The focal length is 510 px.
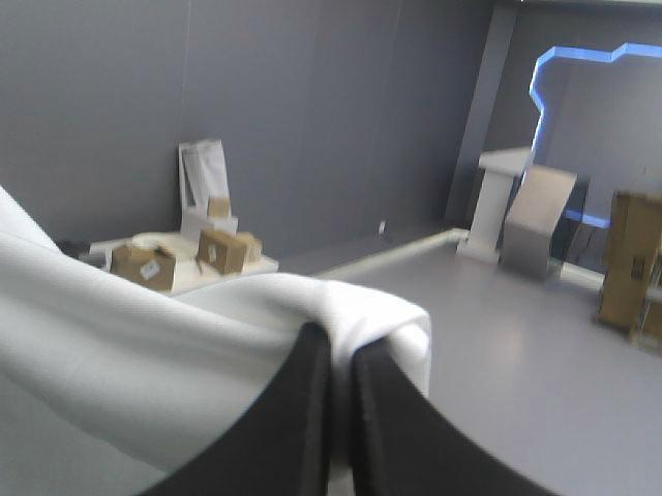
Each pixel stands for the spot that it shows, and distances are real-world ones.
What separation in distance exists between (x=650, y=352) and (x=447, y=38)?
3.087 metres

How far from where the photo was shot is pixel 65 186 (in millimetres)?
2244

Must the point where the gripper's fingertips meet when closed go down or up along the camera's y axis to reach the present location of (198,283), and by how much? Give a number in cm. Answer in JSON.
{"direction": "down", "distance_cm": 21.8}

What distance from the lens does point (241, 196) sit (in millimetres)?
3134

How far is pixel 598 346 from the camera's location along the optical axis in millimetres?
3590

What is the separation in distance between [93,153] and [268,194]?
122.5cm

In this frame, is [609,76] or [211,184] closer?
[211,184]

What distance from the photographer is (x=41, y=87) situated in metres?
2.062

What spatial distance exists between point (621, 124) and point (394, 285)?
9.254ft

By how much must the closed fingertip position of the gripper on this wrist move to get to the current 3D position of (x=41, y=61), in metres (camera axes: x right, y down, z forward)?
(-1.136, -0.674, 1.914)

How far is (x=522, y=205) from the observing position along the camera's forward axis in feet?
15.548

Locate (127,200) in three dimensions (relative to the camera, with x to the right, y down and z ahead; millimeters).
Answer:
(-985, -112, 2510)

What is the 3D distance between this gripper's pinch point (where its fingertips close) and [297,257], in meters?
3.801

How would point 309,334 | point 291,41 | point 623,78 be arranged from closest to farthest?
1. point 309,334
2. point 291,41
3. point 623,78

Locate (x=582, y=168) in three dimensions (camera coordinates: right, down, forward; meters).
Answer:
(2.505, -0.545, 5.097)

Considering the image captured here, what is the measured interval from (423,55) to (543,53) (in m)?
1.624

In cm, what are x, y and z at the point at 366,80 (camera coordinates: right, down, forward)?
(28.1, -109.1, 387.7)

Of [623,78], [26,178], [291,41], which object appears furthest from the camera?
[623,78]

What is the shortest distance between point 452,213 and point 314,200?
8.571 feet

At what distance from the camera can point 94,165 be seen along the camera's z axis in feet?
7.641

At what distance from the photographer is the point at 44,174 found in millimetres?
2160

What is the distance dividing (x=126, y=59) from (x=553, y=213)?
3.759 meters

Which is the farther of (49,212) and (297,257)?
(297,257)

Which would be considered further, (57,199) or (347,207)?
(347,207)

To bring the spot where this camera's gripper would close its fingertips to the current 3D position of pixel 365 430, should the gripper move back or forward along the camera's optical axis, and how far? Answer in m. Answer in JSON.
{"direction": "back", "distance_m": 0.046}

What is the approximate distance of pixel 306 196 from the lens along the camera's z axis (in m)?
3.683

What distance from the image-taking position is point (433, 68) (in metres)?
4.703
